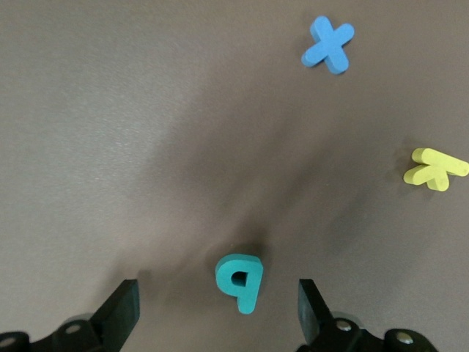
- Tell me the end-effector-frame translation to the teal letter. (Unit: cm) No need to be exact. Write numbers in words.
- one centimetre right, one centimetre up, zero centimetres back
